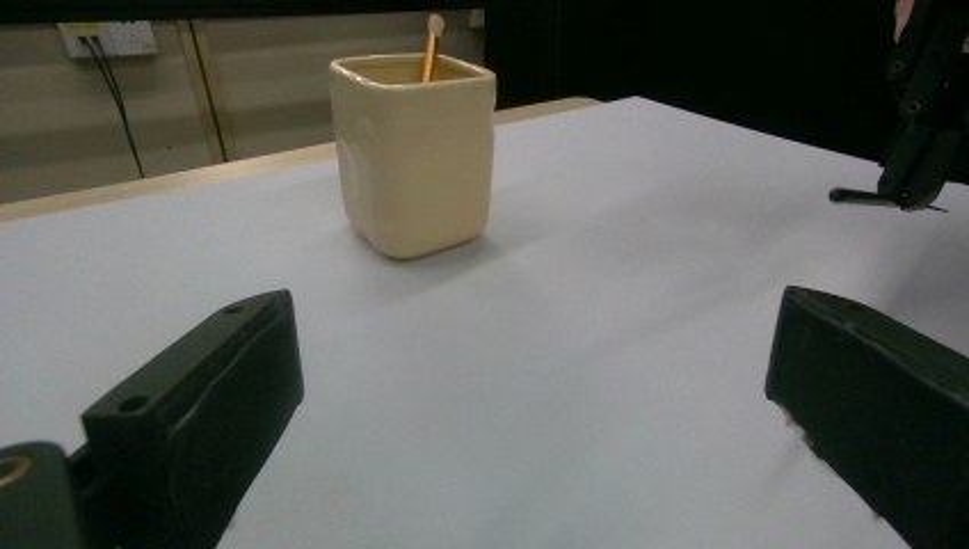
width of the cream square cup at <412, 126> = 10 cm
depth of the cream square cup at <412, 126> = 27 cm
